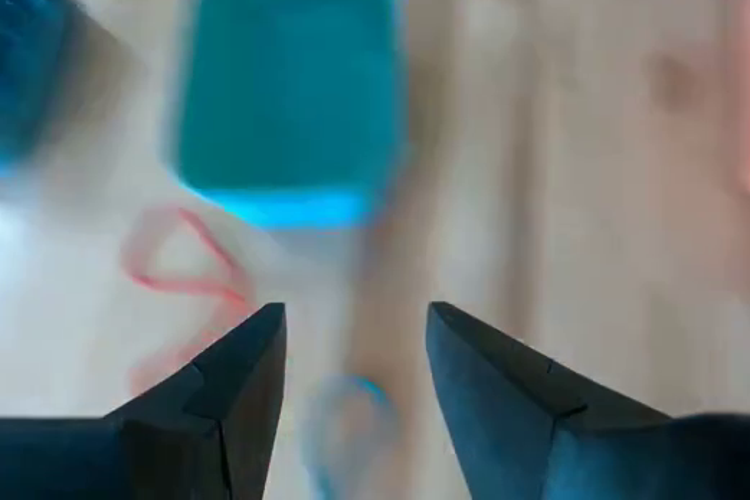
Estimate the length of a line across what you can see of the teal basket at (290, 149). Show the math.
Real span ≈ 10.4 cm
Opposite edges: (183, 104), (402, 104)
Apparent span = 402 − 183 = 219 px
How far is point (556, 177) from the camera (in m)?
0.229
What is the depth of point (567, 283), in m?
0.213
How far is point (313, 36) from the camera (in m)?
0.275
